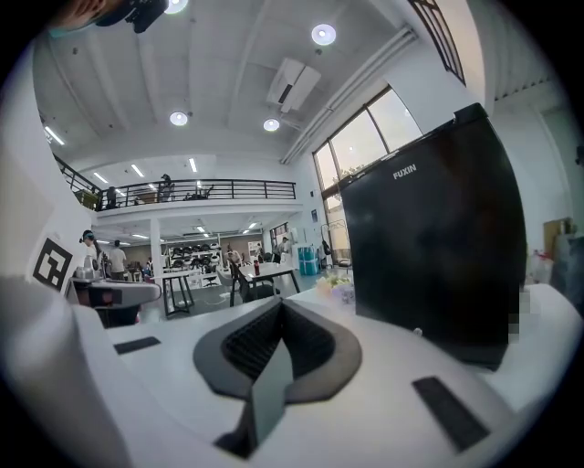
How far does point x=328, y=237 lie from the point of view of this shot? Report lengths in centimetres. 483 cm.
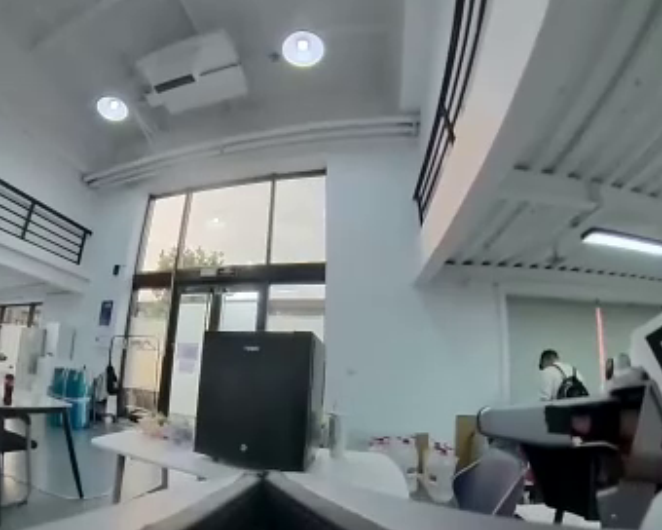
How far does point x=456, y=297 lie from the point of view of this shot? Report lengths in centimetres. 402 cm.
